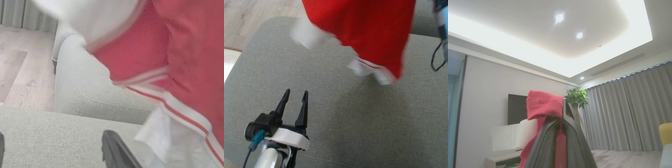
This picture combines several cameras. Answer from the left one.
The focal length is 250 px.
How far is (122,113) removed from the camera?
71.3cm

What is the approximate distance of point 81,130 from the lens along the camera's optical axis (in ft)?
1.42

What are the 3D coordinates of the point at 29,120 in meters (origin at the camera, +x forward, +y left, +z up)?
(0.423, 0.143, -0.062)

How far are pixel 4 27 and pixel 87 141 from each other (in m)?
3.38

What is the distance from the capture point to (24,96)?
4.567ft

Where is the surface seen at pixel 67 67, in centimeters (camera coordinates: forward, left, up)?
(106.2, 18.6, 7.2)

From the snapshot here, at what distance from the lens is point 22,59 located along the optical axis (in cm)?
206.0

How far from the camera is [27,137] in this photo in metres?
0.36

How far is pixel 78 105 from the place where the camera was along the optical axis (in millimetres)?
715

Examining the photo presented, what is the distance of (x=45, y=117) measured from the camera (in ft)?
1.48

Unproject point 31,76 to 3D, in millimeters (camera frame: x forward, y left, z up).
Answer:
(1745, 561, 61)

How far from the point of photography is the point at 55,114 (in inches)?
18.95

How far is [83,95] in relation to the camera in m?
0.73
